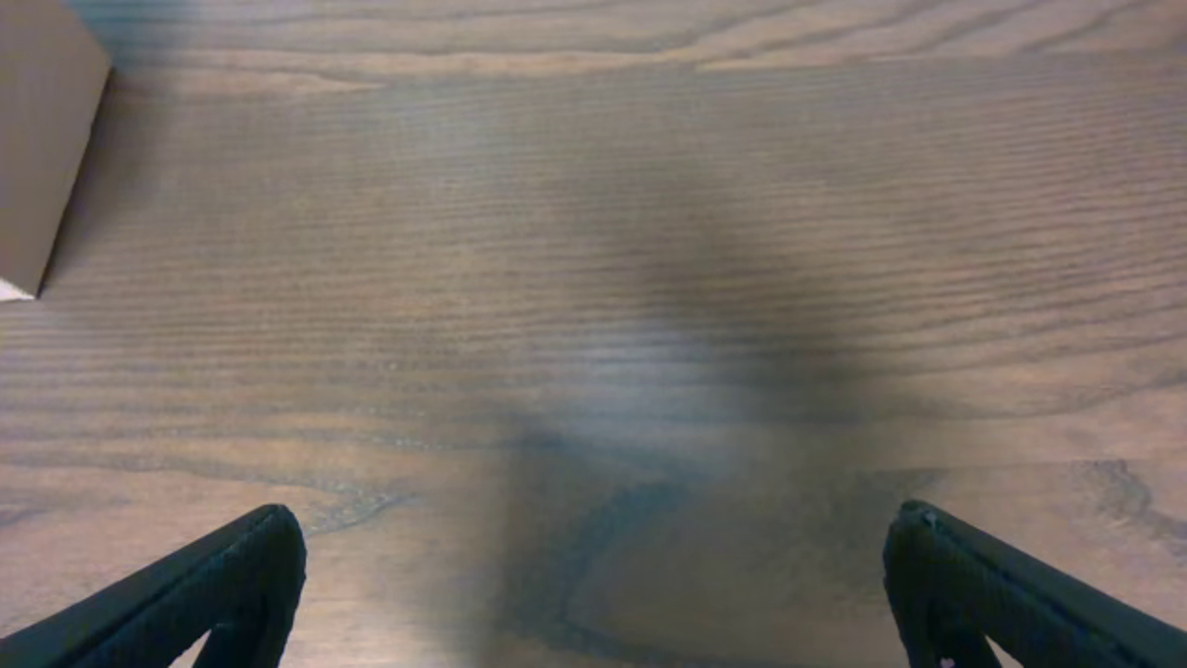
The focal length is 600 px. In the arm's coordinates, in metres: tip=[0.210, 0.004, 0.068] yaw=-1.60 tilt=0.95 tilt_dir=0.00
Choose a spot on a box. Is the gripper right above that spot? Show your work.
Box: pixel (56, 64)
Spot straight below the gripper: (599, 604)
Error right in the image ≈ -0.221 m
Error up in the image ≈ 0.198 m
Image right, in the arm's axes = (cos(yaw), sin(yaw)) = (cos(-1.60), sin(-1.60)) = (-0.029, -1.000)
Image up, in the arm's axes = (-sin(yaw), cos(yaw)) = (1.000, -0.029)
Move = error right × image right + error up × image up = -0.221 × (-0.029, -1.000) + 0.198 × (1.000, -0.029) = (0.204, 0.215) m
New position = tip + move = (0.210, 0.004) + (0.204, 0.215) = (0.414, 0.219) m
Distance to move = √(0.204² + 0.215²) = 0.296 m
Lined up (within 0.02 m)? 0.296 ≥ 0.02, so no
